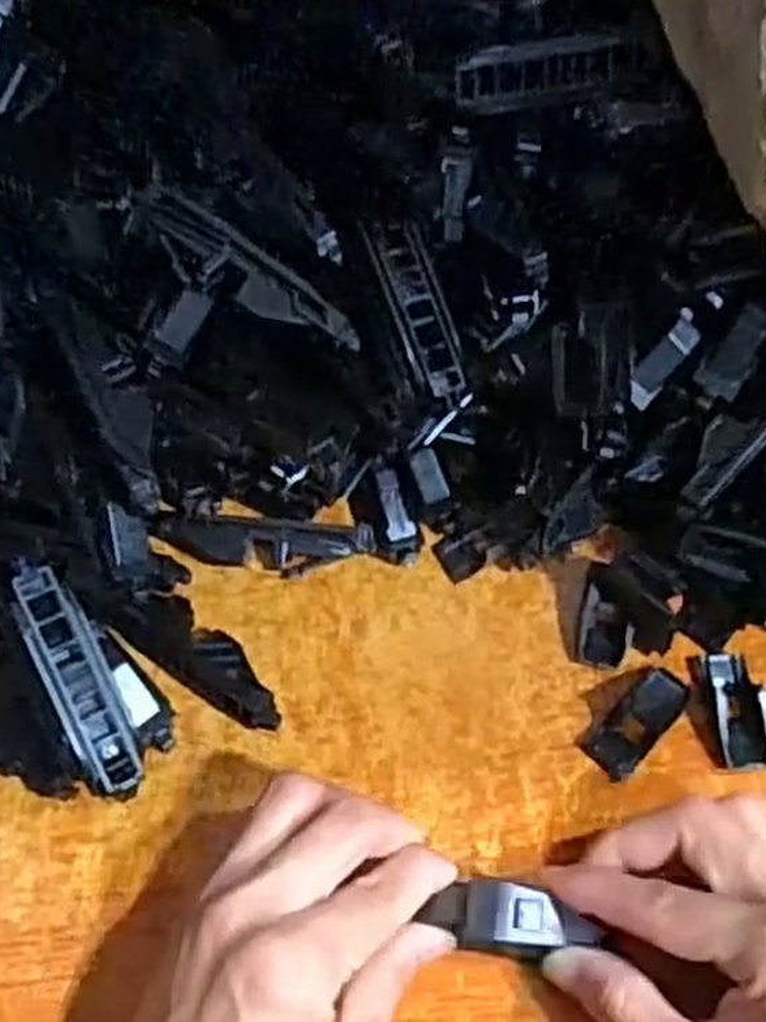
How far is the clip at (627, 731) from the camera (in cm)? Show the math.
Edges: (675, 675), (598, 765)
Actual span ≈ 4.1 cm
Span in the image = sqrt((675 - 598)^2 + (765 - 675)^2) = 118 px
Focal length ≈ 1000 px
Depth = focal length * actual span / span in the image = 1000 * 4.1 / 118 = 34.7 cm
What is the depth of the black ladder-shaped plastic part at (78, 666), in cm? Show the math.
Edges: (28, 565), (129, 795)
Actual span ≈ 8.0 cm
Span in the image = sqrt((129 - 28)^2 + (795 - 565)^2) = 251 px
Depth = focal length * actual span / span in the image = 1000 * 8.0 / 251 = 31.9 cm
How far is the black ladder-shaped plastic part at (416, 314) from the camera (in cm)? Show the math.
Edges: (387, 223), (453, 405)
Actual span ≈ 6.5 cm
Span in the image = sqrt((453 - 387)^2 + (405 - 223)^2) = 194 px
Depth = focal length * actual span / span in the image = 1000 * 6.5 / 194 = 33.5 cm
